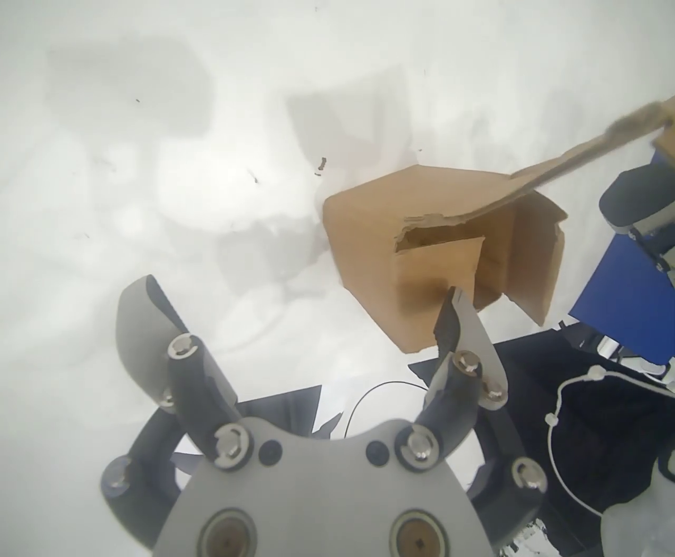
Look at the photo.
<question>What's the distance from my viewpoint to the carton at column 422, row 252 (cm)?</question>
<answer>11.5 cm</answer>
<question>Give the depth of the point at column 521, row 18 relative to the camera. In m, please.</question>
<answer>0.164 m</answer>
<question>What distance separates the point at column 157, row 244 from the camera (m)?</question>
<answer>0.148 m</answer>
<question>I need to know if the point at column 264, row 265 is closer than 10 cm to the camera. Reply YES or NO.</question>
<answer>NO</answer>
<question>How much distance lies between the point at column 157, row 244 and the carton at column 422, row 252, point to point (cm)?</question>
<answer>14.9 cm</answer>
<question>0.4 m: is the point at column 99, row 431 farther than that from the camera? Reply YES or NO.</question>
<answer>NO</answer>
